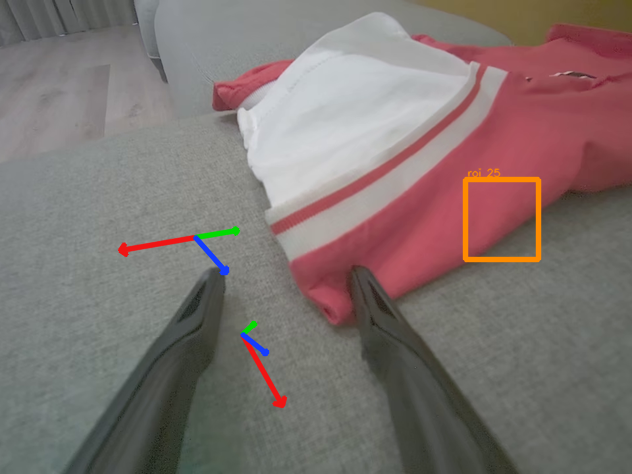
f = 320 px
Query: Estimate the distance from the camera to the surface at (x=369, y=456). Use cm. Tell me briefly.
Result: Looks like 7.1 centimetres.
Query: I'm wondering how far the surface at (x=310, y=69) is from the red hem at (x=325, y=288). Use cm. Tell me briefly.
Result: Around 12.8 centimetres.
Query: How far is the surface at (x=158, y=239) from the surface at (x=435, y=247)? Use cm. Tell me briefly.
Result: About 10.2 centimetres, straight-line.
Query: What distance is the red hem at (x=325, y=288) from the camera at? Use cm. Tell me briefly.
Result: Depth: 10.0 centimetres.
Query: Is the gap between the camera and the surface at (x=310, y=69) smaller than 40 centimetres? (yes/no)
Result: Yes
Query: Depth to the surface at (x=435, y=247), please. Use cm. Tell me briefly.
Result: About 11.0 centimetres.
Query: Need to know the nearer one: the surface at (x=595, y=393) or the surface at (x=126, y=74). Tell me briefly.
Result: It's the surface at (x=595, y=393).
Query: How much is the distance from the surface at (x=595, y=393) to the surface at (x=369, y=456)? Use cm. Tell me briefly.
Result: It's about 6.1 centimetres.
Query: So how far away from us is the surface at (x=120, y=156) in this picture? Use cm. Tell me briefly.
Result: Roughly 18.3 centimetres from the viewpoint.
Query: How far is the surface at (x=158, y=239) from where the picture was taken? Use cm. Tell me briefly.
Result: About 12.1 centimetres from the camera.
